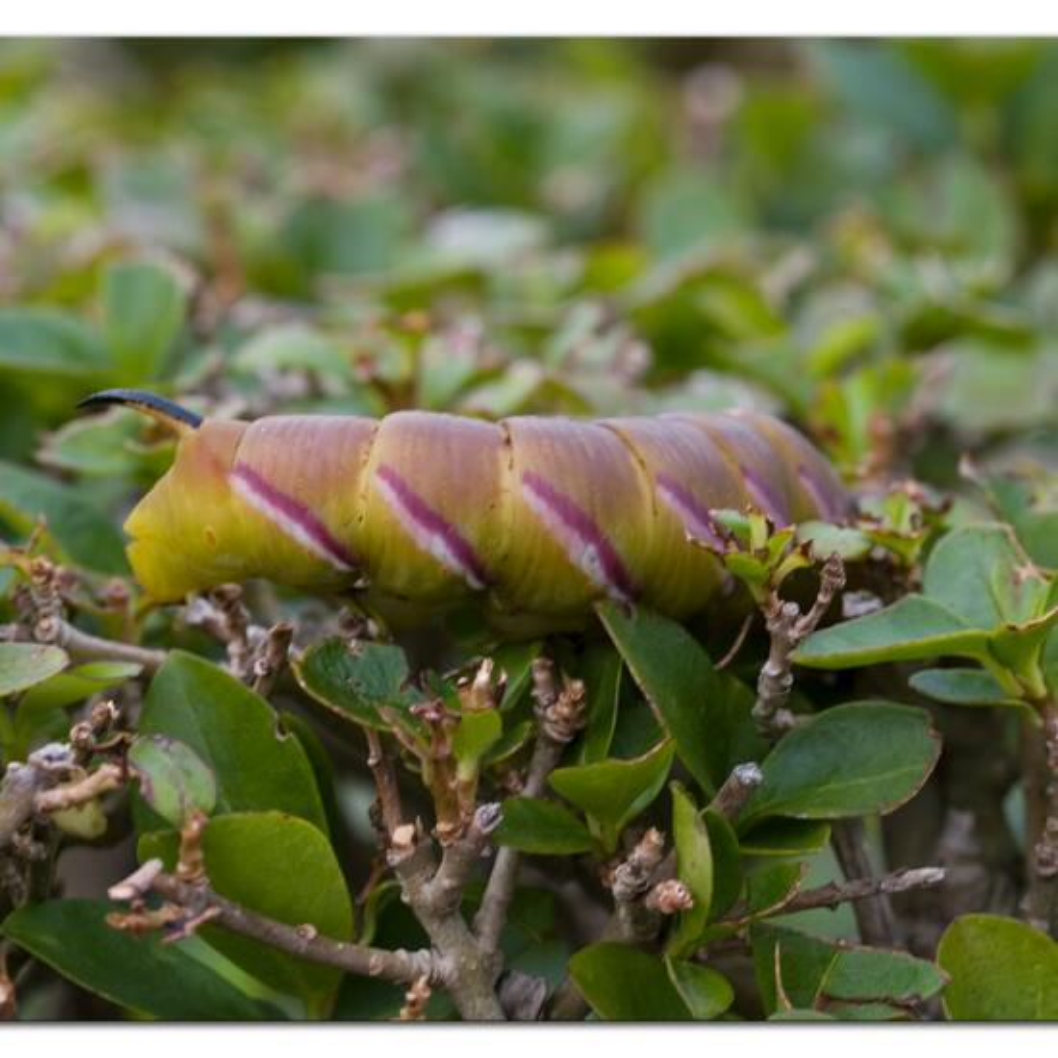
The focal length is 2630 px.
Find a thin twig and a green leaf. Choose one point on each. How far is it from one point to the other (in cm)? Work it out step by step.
Thin twig: at (287, 933), depth ≈ 21.8 cm
Green leaf: at (847, 764), depth ≈ 23.2 cm
Difference in the image plane ≈ 5.0 cm
Depth difference = 23.2 - 21.8 = 1.4 cm
Total distance = sqrt(difference in the image plane^2 + depth difference^2) = sqrt(5.0^2 + 1.4^2) = 5.2 cm
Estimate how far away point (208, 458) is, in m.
0.23
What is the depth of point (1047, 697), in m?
0.23
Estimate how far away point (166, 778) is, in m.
0.22
